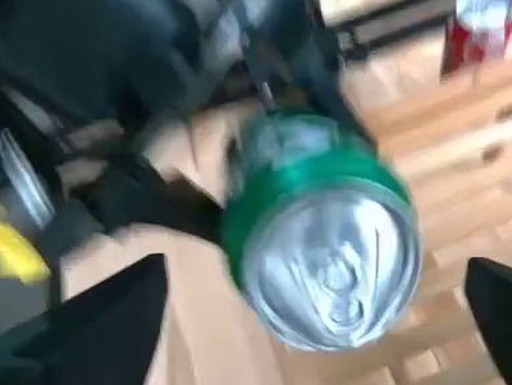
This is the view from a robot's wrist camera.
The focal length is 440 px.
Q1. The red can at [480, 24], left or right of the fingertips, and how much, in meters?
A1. 0.182 m to the right

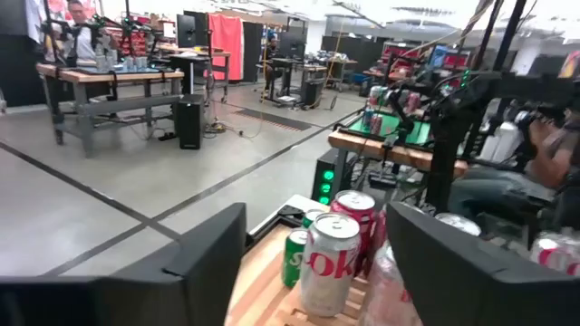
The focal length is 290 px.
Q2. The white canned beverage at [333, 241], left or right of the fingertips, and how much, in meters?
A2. 0.035 m to the right

